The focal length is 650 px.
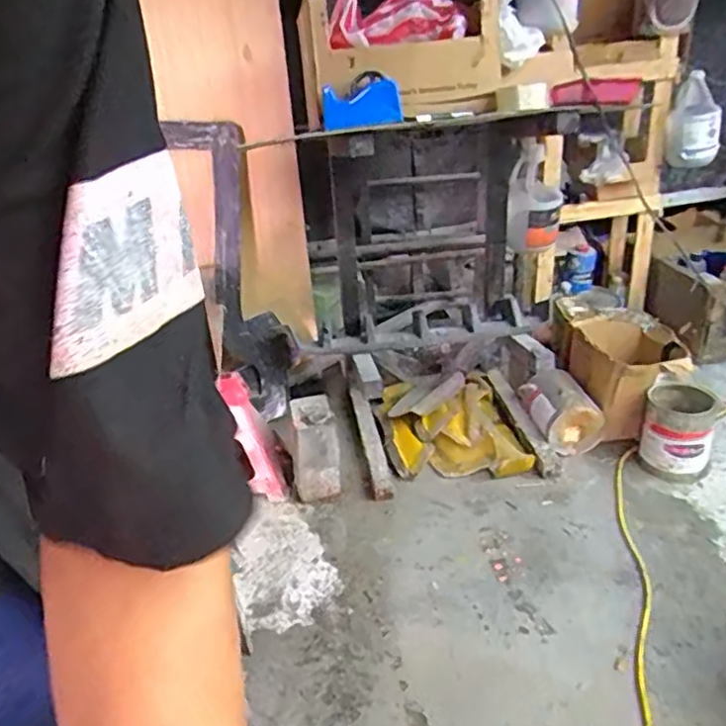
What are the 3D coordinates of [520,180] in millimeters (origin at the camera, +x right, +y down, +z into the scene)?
(505, -585, 2071)

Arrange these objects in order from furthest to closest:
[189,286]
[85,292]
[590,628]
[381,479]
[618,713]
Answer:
[381,479]
[590,628]
[618,713]
[189,286]
[85,292]

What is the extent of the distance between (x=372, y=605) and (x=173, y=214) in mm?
1333

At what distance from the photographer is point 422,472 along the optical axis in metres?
1.897

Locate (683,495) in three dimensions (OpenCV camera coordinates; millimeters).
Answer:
(837, 344, 1714)

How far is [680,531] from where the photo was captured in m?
1.593

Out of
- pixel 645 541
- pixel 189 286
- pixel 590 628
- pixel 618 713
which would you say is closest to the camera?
pixel 189 286

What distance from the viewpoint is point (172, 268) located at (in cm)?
23.7

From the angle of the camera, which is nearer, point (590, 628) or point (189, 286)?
point (189, 286)

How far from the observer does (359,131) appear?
1.377 meters

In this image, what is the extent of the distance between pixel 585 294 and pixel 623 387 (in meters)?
0.777

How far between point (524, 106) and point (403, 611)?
114.6cm

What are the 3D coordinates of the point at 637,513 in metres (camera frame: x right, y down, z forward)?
(0.695, 0.382, 1.665)

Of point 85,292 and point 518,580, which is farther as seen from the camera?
point 518,580

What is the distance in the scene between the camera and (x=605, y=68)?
2456mm

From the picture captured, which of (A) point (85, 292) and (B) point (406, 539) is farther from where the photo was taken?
(B) point (406, 539)

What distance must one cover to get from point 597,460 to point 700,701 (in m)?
0.711

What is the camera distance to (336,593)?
145.5cm

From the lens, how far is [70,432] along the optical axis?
0.218m

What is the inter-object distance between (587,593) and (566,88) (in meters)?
1.238

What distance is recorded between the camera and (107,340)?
21.2cm

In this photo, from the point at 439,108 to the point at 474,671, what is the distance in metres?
1.187

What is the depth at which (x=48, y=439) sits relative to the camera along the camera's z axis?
8.76 inches
